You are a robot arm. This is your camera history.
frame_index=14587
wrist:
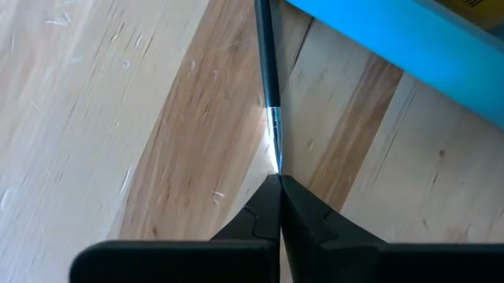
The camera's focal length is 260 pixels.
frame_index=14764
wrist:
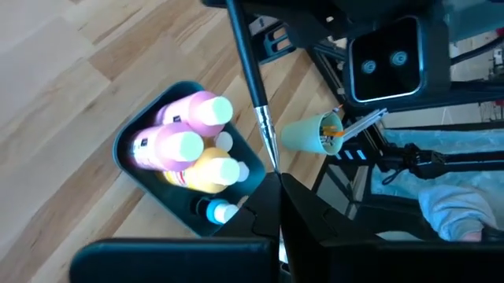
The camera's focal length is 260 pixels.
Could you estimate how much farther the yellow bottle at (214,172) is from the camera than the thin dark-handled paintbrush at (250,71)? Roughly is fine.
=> About 16cm
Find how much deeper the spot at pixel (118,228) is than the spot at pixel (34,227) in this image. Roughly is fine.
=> About 6cm
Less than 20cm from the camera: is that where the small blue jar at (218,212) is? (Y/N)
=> N
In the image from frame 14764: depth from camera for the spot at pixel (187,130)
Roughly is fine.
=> About 25cm
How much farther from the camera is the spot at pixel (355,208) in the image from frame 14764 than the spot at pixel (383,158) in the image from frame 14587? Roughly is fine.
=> 207cm
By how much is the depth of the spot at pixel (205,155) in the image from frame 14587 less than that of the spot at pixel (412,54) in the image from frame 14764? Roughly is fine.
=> 4cm
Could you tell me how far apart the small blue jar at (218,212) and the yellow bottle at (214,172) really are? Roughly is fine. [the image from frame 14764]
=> About 10cm
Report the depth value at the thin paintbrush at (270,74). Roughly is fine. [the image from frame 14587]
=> About 10cm
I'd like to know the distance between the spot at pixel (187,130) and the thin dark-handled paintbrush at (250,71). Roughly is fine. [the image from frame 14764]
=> About 16cm
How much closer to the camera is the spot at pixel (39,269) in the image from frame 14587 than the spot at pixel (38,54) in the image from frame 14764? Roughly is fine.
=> 18cm
